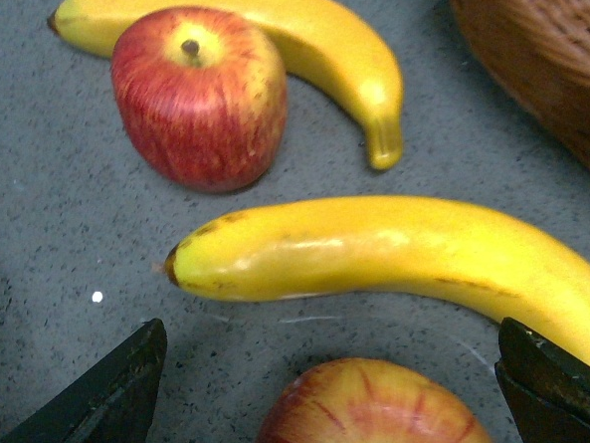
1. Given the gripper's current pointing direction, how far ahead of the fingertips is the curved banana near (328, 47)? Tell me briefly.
That'd be 14.3 centimetres.
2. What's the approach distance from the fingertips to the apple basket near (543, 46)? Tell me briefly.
11.9 centimetres forward.
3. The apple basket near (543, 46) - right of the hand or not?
yes
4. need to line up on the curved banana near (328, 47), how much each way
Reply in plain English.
1.1 centimetres right and 5.5 centimetres up to line up with the curved banana near (328, 47).
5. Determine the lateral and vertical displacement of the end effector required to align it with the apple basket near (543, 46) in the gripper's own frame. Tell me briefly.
You'd move 10.5 centimetres right and 5.7 centimetres up.
